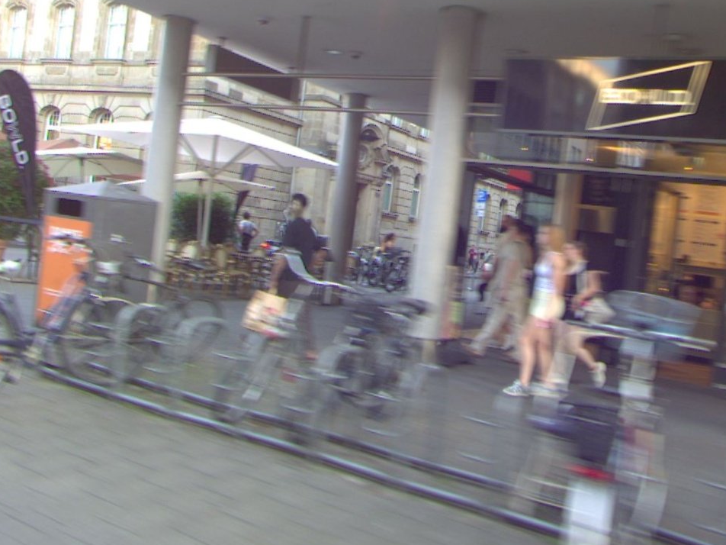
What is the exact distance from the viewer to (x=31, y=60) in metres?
40.5

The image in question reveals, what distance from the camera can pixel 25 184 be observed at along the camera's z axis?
40.2 ft

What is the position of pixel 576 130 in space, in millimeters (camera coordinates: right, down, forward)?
(2096, -1337, 7139)

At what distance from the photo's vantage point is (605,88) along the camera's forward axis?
23.0 feet

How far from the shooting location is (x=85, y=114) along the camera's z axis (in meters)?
37.8

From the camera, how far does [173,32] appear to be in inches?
408

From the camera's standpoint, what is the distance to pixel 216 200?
18247 mm

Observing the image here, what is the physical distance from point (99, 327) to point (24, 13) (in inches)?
1606

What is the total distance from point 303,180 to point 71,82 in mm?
12050

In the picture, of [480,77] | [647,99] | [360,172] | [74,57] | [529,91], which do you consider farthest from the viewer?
[74,57]

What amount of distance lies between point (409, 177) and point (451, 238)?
127 ft

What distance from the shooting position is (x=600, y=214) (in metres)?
15.4

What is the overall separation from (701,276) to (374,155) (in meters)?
29.9

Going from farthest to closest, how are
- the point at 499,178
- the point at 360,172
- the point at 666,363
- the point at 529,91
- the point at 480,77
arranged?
the point at 360,172 > the point at 499,178 > the point at 480,77 > the point at 529,91 > the point at 666,363

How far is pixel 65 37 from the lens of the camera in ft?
129

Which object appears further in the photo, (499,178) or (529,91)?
(499,178)

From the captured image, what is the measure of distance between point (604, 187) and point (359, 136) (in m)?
5.37

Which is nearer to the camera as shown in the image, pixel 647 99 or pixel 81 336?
pixel 81 336

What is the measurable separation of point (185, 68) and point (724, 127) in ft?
23.1

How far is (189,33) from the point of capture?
1049 centimetres

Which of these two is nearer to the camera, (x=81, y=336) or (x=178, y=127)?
(x=81, y=336)

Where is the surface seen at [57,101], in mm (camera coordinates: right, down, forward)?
(-14859, -8130, 38994)

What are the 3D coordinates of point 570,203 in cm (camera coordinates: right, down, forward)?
(331, -105, 1166)
